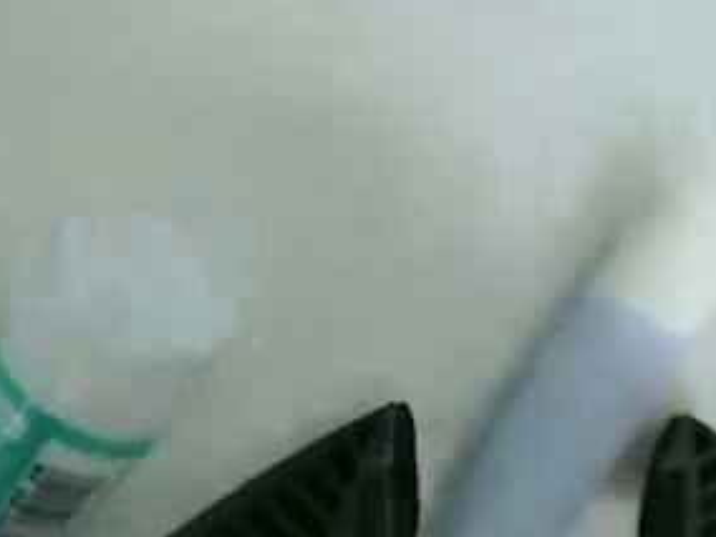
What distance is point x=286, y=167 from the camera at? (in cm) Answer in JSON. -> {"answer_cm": 12.5}
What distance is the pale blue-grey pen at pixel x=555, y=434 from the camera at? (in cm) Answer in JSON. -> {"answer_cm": 12.5}
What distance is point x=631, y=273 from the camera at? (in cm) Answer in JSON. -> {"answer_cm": 12.0}
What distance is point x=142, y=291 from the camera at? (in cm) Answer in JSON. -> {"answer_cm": 12.5}
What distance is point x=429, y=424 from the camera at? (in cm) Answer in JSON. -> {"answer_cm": 13.1}
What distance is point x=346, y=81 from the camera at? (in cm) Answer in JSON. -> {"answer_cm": 12.1}
